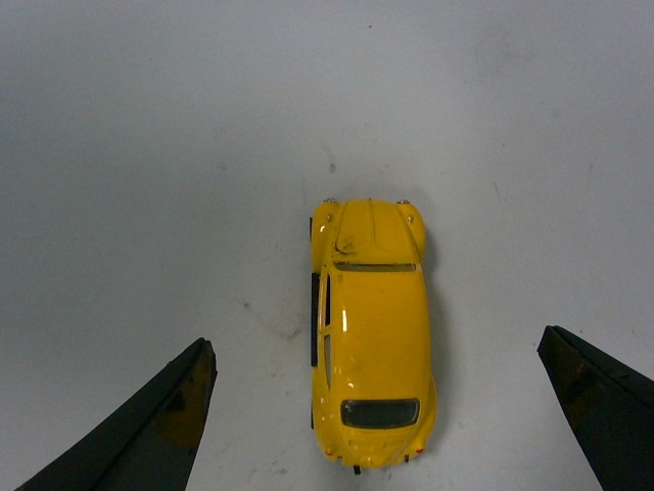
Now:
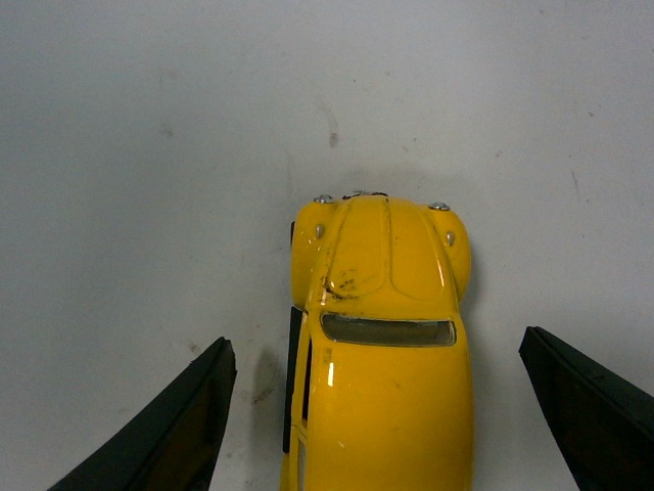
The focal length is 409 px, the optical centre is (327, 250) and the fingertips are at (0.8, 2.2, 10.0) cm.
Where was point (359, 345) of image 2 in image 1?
[358, 272]
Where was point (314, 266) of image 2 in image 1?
[327, 238]
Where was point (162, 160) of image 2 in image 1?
[219, 186]
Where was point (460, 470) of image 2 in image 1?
[421, 340]
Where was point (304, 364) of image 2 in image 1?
[325, 292]
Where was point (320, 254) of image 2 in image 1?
[330, 230]
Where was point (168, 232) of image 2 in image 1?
[225, 232]
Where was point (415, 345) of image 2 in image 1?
[390, 271]
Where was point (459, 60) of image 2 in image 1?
[413, 114]
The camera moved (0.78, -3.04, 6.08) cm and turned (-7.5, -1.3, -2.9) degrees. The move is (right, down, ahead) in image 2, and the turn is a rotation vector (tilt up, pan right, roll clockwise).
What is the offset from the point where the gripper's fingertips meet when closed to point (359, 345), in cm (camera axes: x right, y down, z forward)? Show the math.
Match in image 1: (358, 272)
Lens distortion: small
Corrected for the turn = (358, 272) rotated by (7.5, 1.3, 2.9) degrees = (368, 220)
Shift in y = 220 - 345 = -125 px
Pixels from centre = 220 - 250 = -30 px
Depth = (focal length * move down - pixels from centre * move ahead) / shift = (409 * (-3.04) - (-30) * 6.08) / (-125) = (-1243.36 - (-182.4)) / (-125) = -1060.96 / (-125) = 8.5 cm
Right of the camera = (x - centre x) * depth / focal length = (359 - 327) * 8.5 / 409 = 0.7 cm
Down from the camera = (y - centre y) * depth / focal length = (345 - 250) * 8.5 / 409 = 2.0 cm
From the fingertips = (right, down, depth) - fingertips = (0.7, 2.0, 8.5) - (0.8, 2.2, 10.0) = (-0.1, -0.2, -1.5) cm
Between the fingers? maybe
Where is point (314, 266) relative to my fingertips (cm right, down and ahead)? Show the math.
Match in image 1: (327, 238)
Lens distortion: small
Corrected for the turn = (327, 238) rotated by (7.5, 1.3, 2.9) degrees = (338, 184)
Shift in y = 184 - 266 = -82 px
Pixels from centre = 184 - 250 = -66 px
Depth = (focal length * move down - pixels from centre * move ahead) / shift = (409 * (-3.04) - (-66) * 6.08) / (-82) = (-1243.36 - (-401.28)) / (-82) = -842.08 / (-82) = 10.3 cm
Right of the camera = (x - centre x) * depth / focal length = (314 - 327) * 10.3 / 409 = -0.3 cm
Down from the camera = (y - centre y) * depth / focal length = (266 - 250) * 10.3 / 409 = 0.4 cm
From the fingertips = (right, down, depth) - fingertips = (-0.3, 0.4, 10.3) - (0.8, 2.2, 10.0) = (-1.1, -1.8, 0.3) cm
Between the fingers? maybe
